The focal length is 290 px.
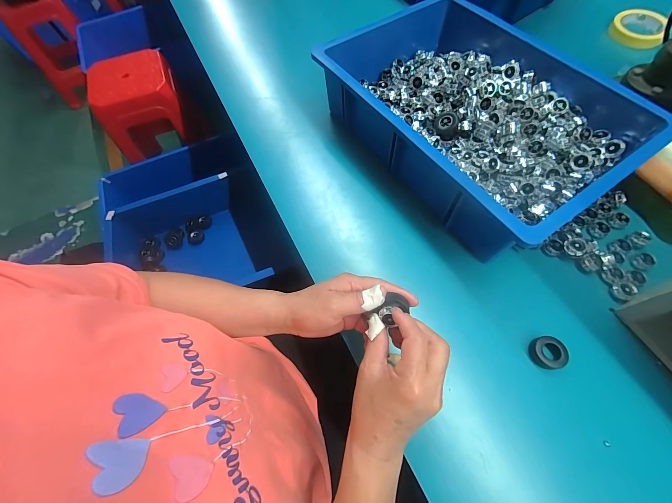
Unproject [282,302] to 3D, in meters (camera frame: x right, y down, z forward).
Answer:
(-0.060, 0.057, 0.322)

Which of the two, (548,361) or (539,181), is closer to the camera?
(548,361)

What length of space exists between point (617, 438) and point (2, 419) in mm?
540

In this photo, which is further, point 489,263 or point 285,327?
point 489,263

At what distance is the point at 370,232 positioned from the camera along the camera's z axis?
1.470 ft

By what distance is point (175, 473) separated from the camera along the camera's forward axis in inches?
7.24

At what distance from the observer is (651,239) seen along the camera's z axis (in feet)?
1.40

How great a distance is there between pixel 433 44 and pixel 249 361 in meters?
0.69

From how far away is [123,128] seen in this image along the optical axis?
123.3 cm

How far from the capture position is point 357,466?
25.2cm

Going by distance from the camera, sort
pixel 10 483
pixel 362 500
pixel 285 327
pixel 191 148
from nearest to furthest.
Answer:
pixel 10 483 → pixel 362 500 → pixel 285 327 → pixel 191 148

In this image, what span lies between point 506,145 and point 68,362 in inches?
22.74

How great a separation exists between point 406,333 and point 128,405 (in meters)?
0.21

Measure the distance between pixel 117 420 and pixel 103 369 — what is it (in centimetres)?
3.5

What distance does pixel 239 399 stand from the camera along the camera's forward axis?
269 millimetres

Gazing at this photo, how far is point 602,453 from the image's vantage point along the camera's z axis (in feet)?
1.06

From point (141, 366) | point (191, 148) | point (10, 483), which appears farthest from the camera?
point (191, 148)

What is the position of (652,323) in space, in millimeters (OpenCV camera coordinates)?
(406, 93, 370)

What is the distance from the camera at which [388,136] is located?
42.8 centimetres

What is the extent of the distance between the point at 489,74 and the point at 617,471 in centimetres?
57.5

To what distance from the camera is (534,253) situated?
0.43m

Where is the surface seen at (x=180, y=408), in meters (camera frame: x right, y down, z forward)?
(-0.114, 0.115, 0.212)

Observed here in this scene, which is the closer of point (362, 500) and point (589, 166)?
point (362, 500)
